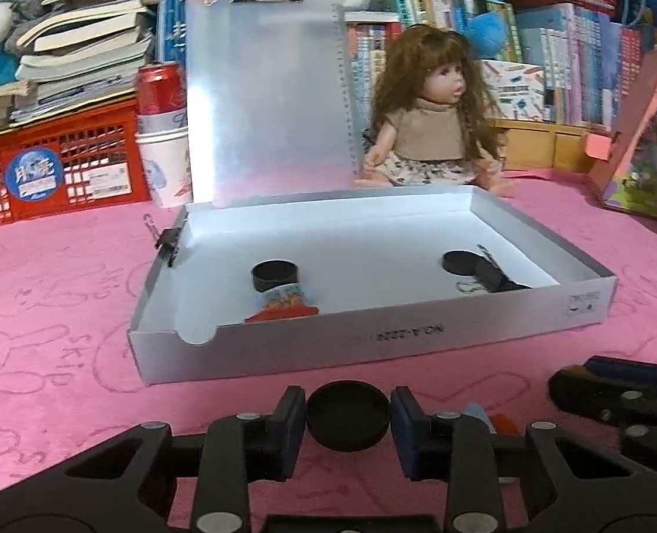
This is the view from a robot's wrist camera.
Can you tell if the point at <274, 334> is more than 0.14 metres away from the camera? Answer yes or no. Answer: Yes.
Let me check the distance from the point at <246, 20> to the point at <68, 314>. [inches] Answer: roughly 17.5 inches
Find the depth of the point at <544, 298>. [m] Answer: About 0.238 metres.
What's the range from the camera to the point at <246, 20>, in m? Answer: Approximately 0.522 metres.
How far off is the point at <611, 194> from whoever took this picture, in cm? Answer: 50.1 centimetres from the camera.
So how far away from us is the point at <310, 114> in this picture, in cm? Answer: The point at <310, 114> sits about 55.4 centimetres away.
